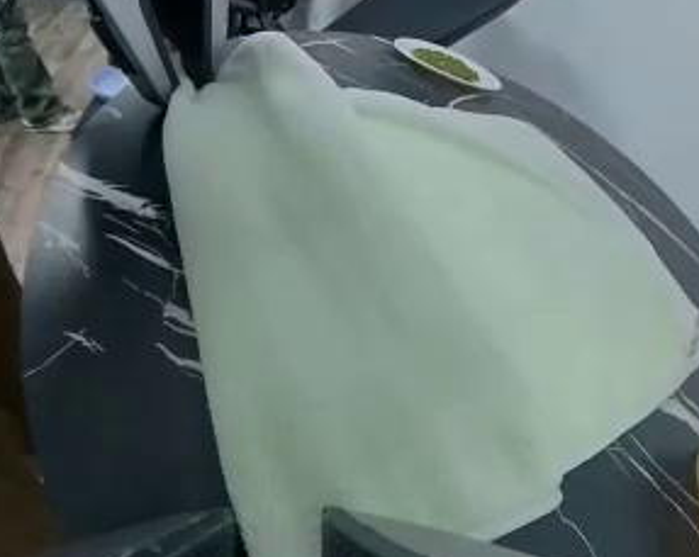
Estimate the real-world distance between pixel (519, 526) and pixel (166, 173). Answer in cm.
24.5 centimeters

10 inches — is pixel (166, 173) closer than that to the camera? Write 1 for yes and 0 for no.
1

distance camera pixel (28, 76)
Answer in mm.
1200 millimeters

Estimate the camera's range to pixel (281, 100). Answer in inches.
7.6 inches

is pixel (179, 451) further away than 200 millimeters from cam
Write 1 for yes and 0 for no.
0

